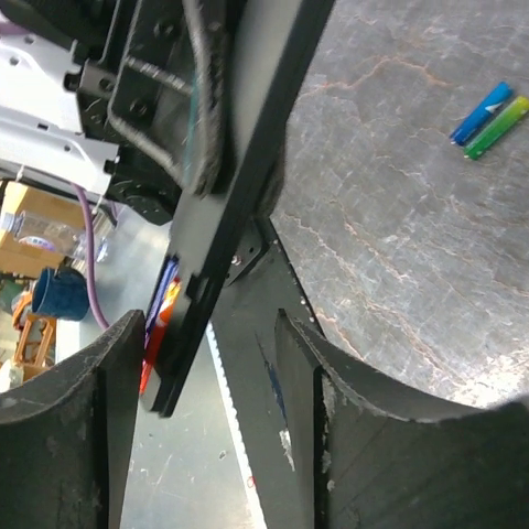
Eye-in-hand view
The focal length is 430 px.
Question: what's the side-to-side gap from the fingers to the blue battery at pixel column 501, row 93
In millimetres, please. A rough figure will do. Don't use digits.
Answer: right by one hundred eighty-four millimetres

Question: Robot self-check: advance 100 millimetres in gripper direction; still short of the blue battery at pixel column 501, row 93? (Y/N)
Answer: Y

